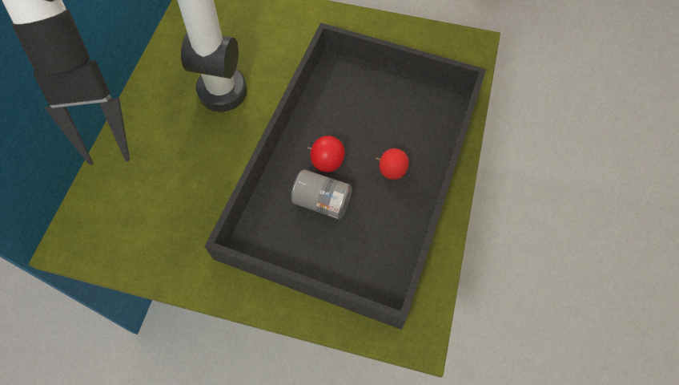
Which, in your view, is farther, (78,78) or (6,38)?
(6,38)

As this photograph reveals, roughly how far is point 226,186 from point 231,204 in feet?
0.372

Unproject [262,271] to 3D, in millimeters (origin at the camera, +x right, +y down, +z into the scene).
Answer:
(-147, 150, 1012)

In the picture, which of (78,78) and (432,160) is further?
(432,160)

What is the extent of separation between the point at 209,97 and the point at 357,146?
1.170ft

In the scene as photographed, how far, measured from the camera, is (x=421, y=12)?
2.234 metres

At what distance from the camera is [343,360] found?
1611mm

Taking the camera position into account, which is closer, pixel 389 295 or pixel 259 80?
pixel 389 295

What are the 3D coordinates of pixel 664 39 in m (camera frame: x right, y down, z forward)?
(1.321, -0.621, 2.159)

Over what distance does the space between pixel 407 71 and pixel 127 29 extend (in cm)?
66.2

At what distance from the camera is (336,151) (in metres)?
1.102

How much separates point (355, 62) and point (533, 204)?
2.982 ft

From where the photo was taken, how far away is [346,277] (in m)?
1.053

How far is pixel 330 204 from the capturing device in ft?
3.461

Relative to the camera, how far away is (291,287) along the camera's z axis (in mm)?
1037

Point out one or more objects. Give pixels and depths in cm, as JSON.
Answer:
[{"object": "can", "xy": [321, 193], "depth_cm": 105.6}]

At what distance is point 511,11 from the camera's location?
2233 mm

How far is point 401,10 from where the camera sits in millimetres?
2241
